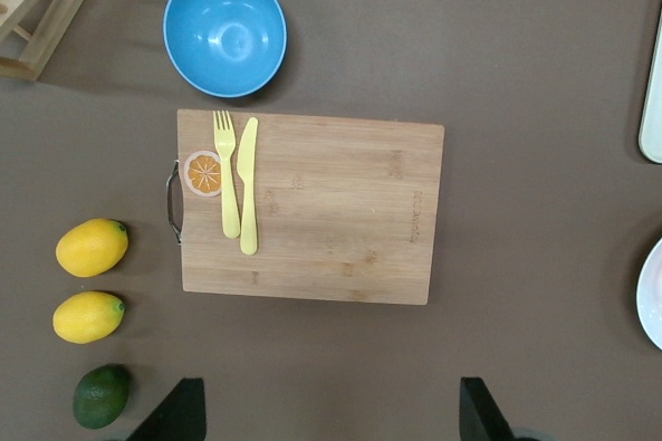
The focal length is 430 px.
The bamboo cutting board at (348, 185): still ahead of the fingertips after they advance 8.9 inches in the direction they face? (yes/no)
Answer:
yes
